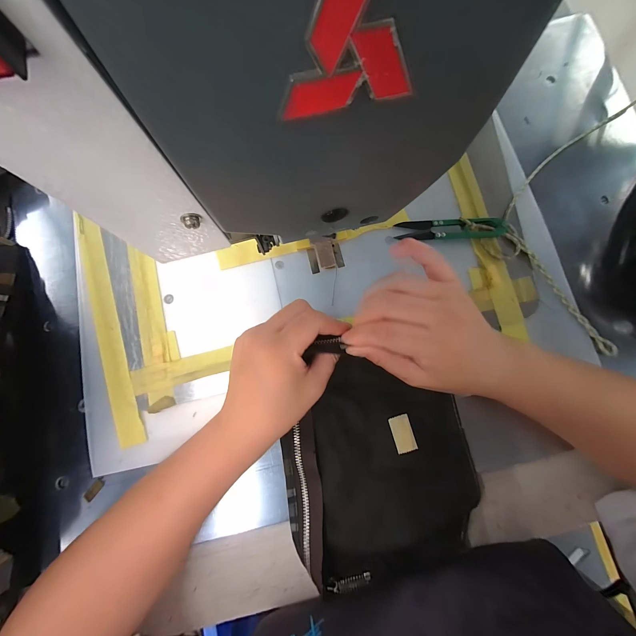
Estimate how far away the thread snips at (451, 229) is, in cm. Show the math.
Opposite edges: (394, 236), (508, 232)
Real span ≈ 11.6 cm
Apparent span = √((508 - 394)² + (236 - 232)²) = 114 px
Focal length ≈ 270 px
Distance = focal length × real span / apparent span = 270 × 11.6 / 114 = 27.5 cm
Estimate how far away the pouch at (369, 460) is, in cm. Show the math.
Opposite edges: (346, 354), (346, 591)
Real span ≈ 21.5 cm
Apparent span = 591 - 354 = 237 px
Distance = focal length × real span / apparent span = 270 × 21.5 / 237 = 24.5 cm
